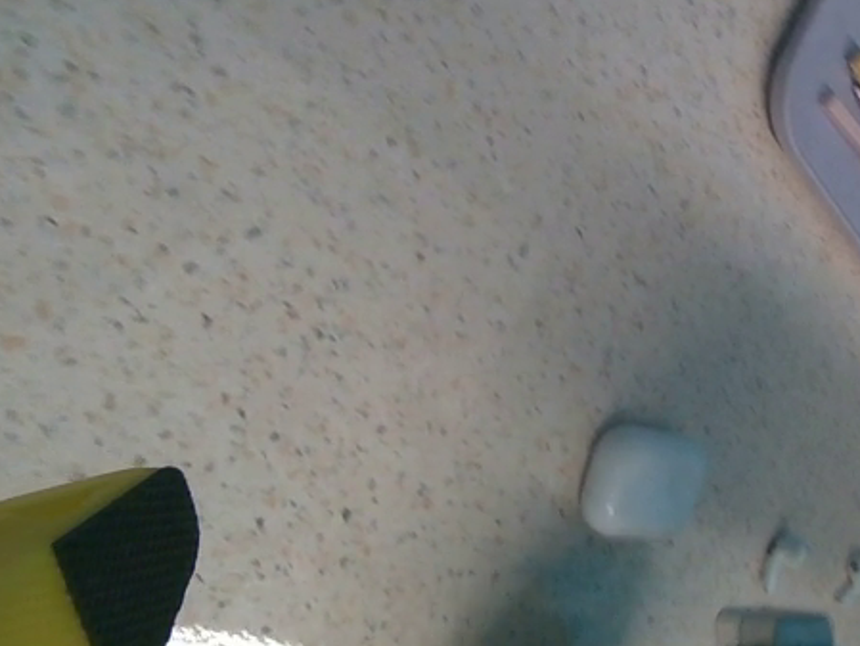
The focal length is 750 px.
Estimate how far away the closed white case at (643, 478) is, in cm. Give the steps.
True size: about 4.6 cm
Endpoints: (629, 539), (656, 425)
Size in pixels = sqrt((656 - 629)^2 + (539 - 425)^2) = 117 px
Distance from the camera = focal length * true size / size in pixels = 750 * 4.6 / 117 = 29.5 cm
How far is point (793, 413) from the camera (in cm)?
39.2
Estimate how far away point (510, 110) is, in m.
0.26
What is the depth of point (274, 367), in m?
0.22
